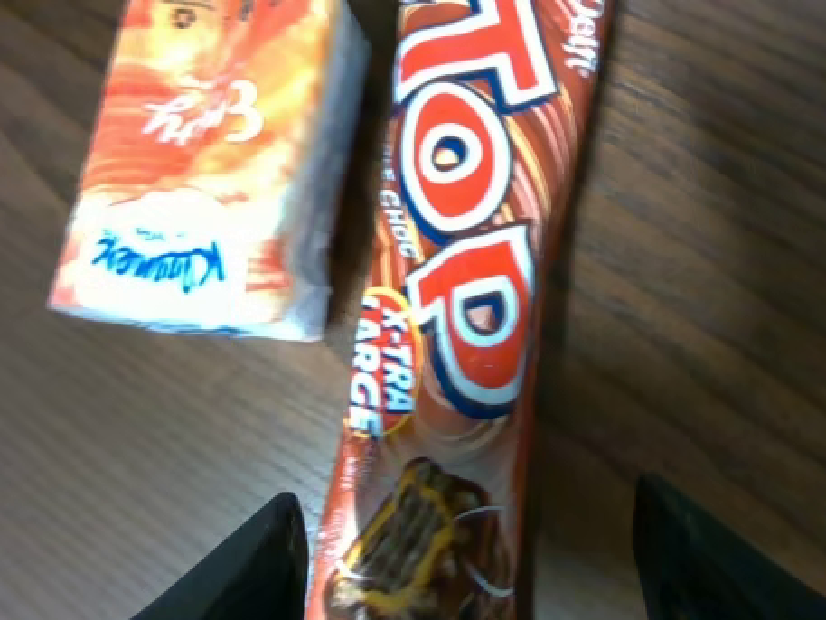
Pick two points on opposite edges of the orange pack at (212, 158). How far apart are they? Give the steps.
Physical size ≈ 5.0 cm
Opposite edges: (92, 139), (338, 179)
Apparent size = √((338 - 92)² + (179 - 139)²) = 249 px
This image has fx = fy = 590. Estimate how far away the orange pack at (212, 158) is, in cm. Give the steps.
Depth = focal length × physical size / apparent size = 590 × 5.0 / 249 = 11.8 cm
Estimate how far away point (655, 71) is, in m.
0.135
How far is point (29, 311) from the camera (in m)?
0.147
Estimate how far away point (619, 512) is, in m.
0.123
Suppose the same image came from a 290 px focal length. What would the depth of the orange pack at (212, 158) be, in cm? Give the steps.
Depth = focal length × physical size / apparent size = 290 × 5.0 / 249 = 5.8 cm
